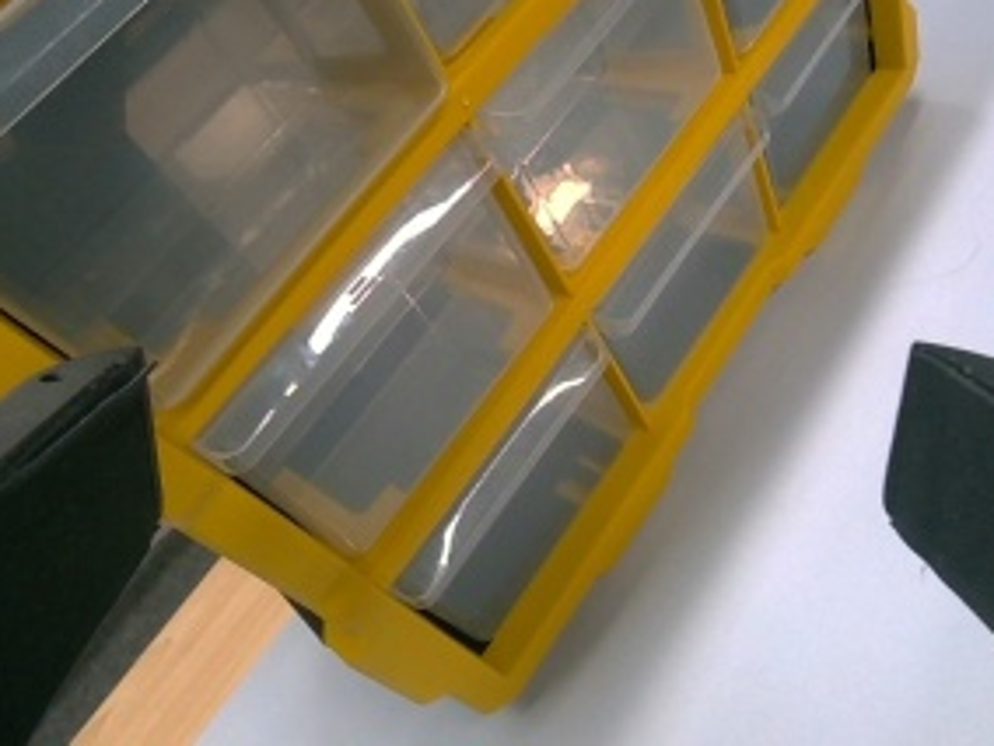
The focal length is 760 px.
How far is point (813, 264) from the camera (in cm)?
37.6
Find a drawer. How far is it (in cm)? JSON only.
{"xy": [341, 422], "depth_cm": 22.0}
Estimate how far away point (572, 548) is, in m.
0.317
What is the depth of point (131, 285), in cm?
16.5
